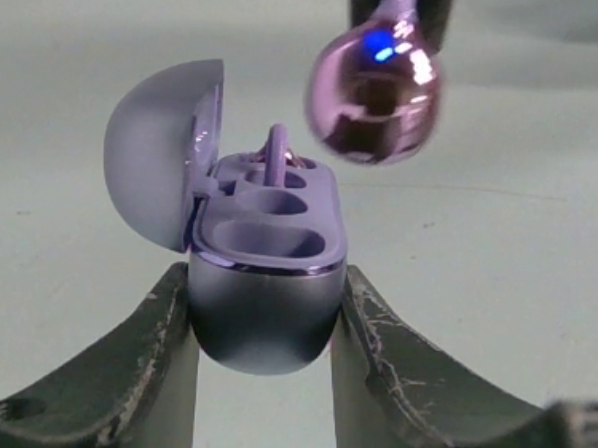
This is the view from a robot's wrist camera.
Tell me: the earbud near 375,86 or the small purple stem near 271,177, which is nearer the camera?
The earbud
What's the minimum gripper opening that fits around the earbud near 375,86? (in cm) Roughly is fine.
2 cm
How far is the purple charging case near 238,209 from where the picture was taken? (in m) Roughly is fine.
0.12 m
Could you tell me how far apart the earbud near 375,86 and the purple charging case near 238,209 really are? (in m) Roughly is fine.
0.04 m
